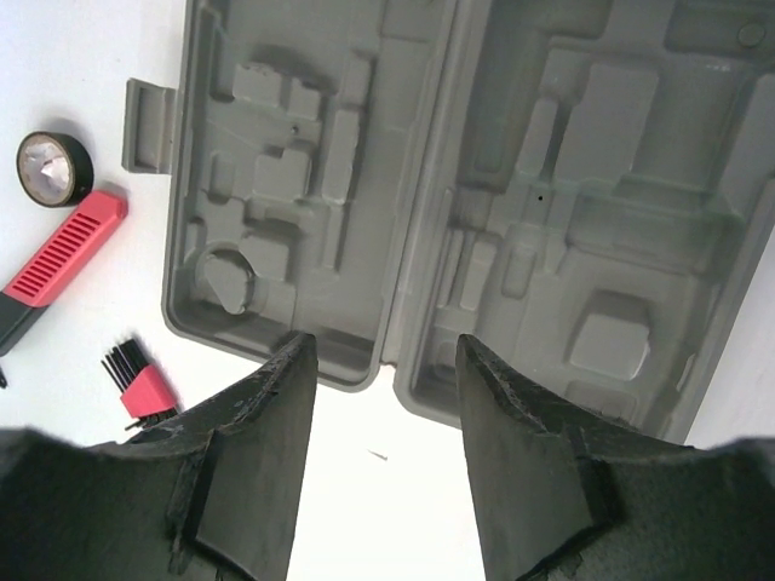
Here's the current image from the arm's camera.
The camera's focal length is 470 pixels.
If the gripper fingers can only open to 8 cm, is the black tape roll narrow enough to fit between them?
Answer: yes
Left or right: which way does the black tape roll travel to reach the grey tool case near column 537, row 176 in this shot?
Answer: right
